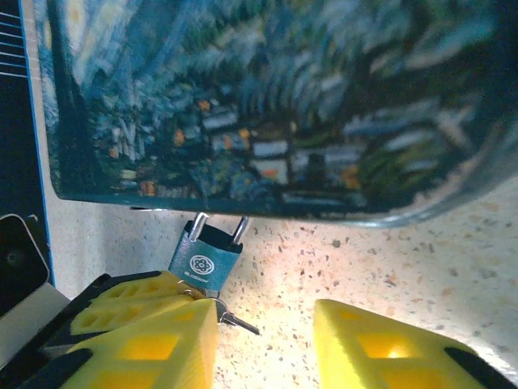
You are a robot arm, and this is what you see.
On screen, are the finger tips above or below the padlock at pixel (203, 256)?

Below.

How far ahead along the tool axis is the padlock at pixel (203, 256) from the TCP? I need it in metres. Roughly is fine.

0.03 m.

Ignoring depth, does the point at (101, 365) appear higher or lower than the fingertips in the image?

Lower.

